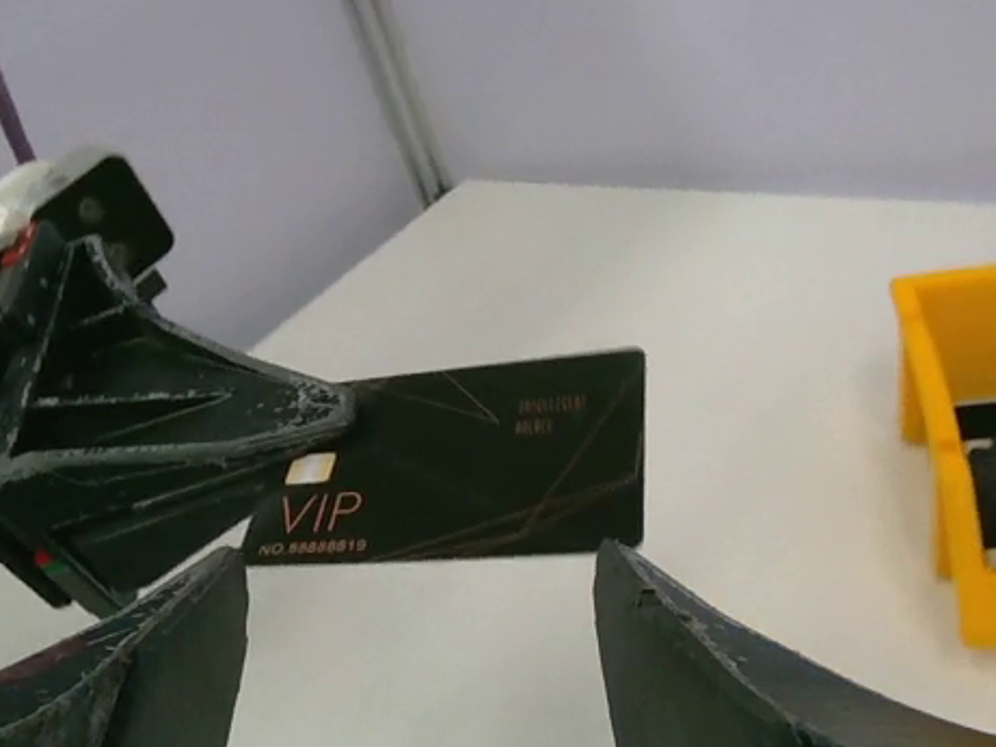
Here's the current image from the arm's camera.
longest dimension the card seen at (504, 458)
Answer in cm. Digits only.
8.0

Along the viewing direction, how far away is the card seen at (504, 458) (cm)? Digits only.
17.6

